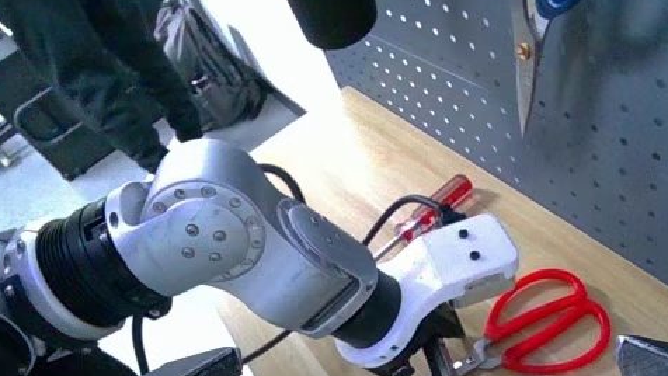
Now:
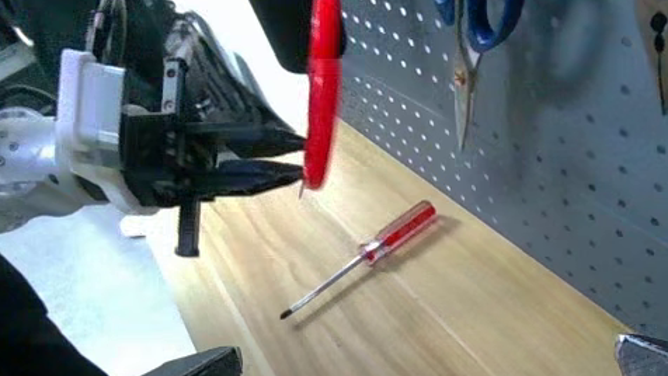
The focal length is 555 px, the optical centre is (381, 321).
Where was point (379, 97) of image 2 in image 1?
[404, 67]
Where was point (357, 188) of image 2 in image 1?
[385, 166]
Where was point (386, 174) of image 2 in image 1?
[414, 148]
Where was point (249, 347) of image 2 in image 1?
[289, 336]
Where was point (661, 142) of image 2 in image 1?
out of view
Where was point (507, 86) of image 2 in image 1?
[561, 51]
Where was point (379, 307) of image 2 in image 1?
hidden
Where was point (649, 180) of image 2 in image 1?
out of view
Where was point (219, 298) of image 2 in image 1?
hidden
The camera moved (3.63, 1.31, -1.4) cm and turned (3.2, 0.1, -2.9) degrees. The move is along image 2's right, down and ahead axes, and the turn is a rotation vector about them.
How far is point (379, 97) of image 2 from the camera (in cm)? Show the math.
Same point in image 1: (404, 67)
Lens distortion: small
Corrected for the turn = (404, 67) rotated by (-3.2, -0.1, 2.9) degrees = (414, 105)
Parallax in x = 414 - 379 = 35 px
Pixels from centre = 414 - 381 = 33 px
Depth = (focal length · move right - pixels from centre · move ahead) / parallax = (555 · 3.63 - 33 · (-1.4)) / 35 = (2014.65 - (-46.2)) / 35 = 2060.85 / 35 = 58.9 cm
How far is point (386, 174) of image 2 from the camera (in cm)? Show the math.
Same point in image 1: (414, 148)
Lens distortion: small
Corrected for the turn = (414, 148) rotated by (-3.2, -0.1, 2.9) degrees = (420, 183)
Parallax in x = 420 - 386 = 34 px
Pixels from centre = 420 - 381 = 39 px
Depth = (focal length · move right - pixels from centre · move ahead) / parallax = (555 · 3.63 - 39 · (-1.4)) / 34 = (2014.65 - (-54.6)) / 34 = 2069.25 / 34 = 60.9 cm
